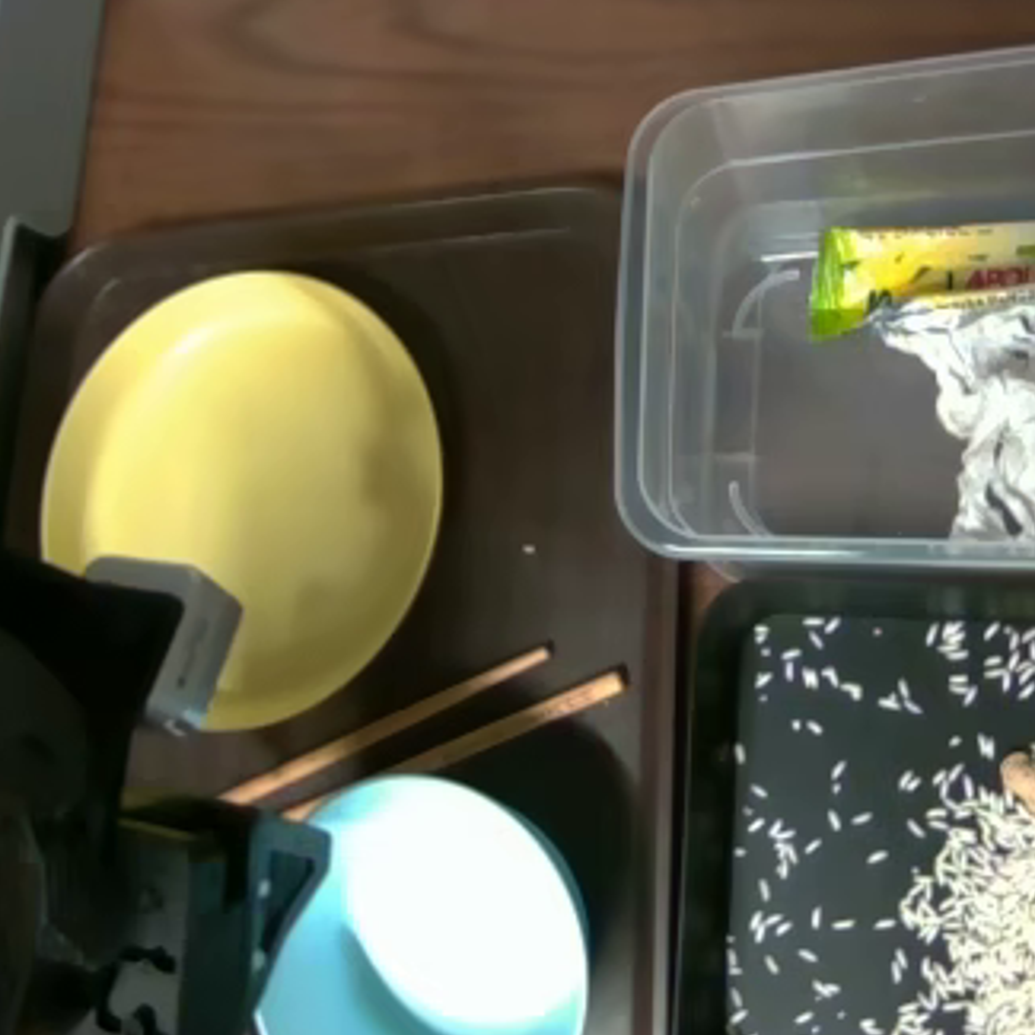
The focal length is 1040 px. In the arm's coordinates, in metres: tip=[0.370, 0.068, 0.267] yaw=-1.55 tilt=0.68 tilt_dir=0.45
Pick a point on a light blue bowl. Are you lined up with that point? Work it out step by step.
Light blue bowl: pixel (377, 1017)
Going straight down, the gripper lands at: (795, 760)
Error right in the picture ~ -0.149 m
Error up in the picture ~ -0.095 m
Picture right, in the arm's axes = (cos(yaw), sin(yaw)) = (cos(-1.55), sin(-1.55)) = (0.021, -1.000)
Picture up, in the arm's axes = (-sin(yaw), cos(yaw)) = (1.000, 0.021)
Move = error right * picture right + error up * picture up = -0.149 * (0.021, -1.000) + (-0.095) * (1.000, 0.021) = (-0.098, 0.147) m
Goal = tip + move = (0.370, 0.068) + (-0.098, 0.147) = (0.272, 0.215) m
Distance to move = sqrt((-0.098)**2 + 0.147**2) = 0.177 m
Lined up (within 0.02 m)? 0.177 >= 0.02, so no
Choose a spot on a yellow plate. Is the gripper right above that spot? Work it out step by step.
Yellow plate: pixel (243, 460)
Going straight down, the gripper lands at: (795, 760)
Error right in the picture ~ -0.221 m
Error up in the picture ~ 0.117 m
Picture right, in the arm's axes = (cos(yaw), sin(yaw)) = (cos(-1.55), sin(-1.55)) = (0.021, -1.000)
Picture up, in the arm's axes = (-sin(yaw), cos(yaw)) = (1.000, 0.021)
Move = error right * picture right + error up * picture up = -0.221 * (0.021, -1.000) + 0.117 * (1.000, 0.021) = (0.112, 0.223) m
Goal = tip + move = (0.370, 0.068) + (0.112, 0.223) = (0.482, 0.291) m
Distance to move = sqrt(0.112**2 + 0.223**2) = 0.250 m
Lined up (within 0.02 m)? 0.250 >= 0.02, so no
